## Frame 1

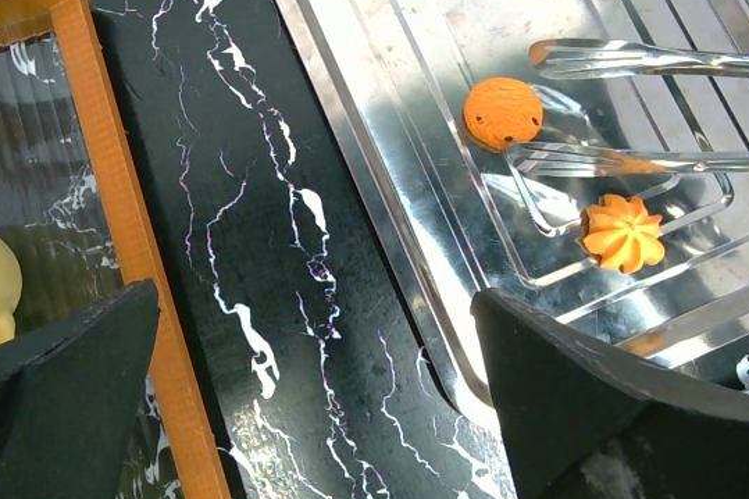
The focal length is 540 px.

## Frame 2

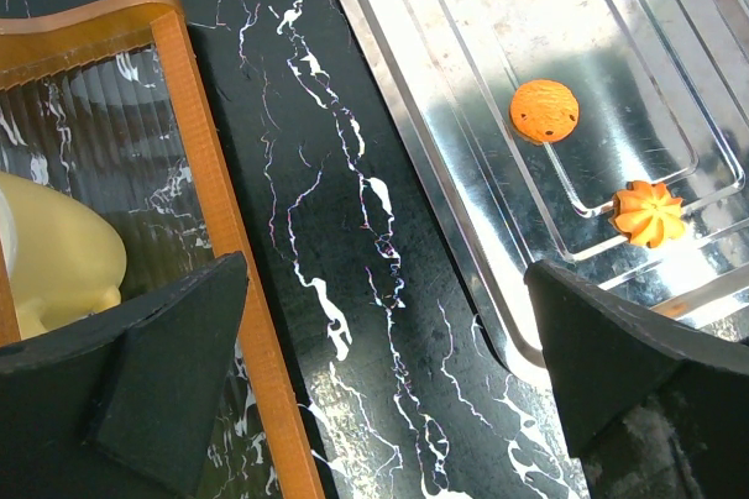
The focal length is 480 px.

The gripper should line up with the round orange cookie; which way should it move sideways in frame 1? right
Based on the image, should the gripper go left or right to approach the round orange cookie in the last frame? right
